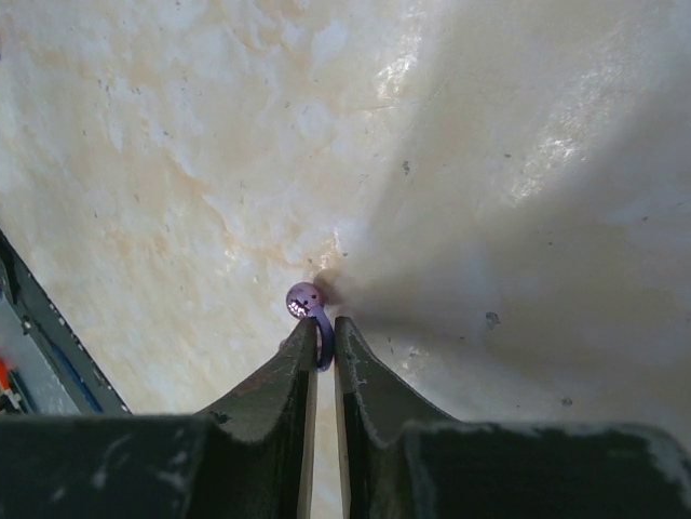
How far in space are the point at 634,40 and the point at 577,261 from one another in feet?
0.139

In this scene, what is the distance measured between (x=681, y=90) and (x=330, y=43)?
0.259ft

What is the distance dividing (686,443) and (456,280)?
2.33 inches

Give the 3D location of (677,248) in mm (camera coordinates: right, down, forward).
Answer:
(62, -2, 87)

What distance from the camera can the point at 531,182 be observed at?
100 millimetres

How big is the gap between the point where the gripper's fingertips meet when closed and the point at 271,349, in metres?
0.054

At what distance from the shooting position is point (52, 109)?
259 mm

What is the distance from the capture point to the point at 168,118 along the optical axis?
184 millimetres

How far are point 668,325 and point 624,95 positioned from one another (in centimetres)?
4.5

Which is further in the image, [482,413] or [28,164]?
[28,164]

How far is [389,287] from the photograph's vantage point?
0.137m

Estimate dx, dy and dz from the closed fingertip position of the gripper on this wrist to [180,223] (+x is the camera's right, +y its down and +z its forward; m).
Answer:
(-0.067, -0.038, 0.058)

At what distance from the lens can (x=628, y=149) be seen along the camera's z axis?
8.6cm

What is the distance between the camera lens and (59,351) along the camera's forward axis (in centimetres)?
45.2

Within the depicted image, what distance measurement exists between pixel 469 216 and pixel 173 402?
0.252 meters

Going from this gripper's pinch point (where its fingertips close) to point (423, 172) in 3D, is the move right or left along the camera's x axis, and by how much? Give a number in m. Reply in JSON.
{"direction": "right", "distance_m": 0.025}

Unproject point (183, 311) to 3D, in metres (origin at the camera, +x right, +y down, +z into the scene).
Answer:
(-0.083, 0.027, 0.238)

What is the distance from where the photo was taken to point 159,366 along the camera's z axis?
0.290 meters

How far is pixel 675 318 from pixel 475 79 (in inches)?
2.46

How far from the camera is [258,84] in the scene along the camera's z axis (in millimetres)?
144

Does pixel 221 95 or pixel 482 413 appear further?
pixel 221 95

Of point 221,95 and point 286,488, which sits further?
point 221,95

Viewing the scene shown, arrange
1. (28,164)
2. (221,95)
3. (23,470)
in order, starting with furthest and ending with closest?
(28,164)
(221,95)
(23,470)

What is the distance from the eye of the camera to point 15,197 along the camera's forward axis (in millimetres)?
375

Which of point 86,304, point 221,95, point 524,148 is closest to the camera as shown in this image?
point 524,148

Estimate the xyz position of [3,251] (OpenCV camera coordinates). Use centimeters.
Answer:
(-34.3, -0.8, 45.9)

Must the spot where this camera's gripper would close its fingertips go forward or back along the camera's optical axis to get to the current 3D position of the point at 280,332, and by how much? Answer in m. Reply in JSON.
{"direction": "forward", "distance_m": 0.036}
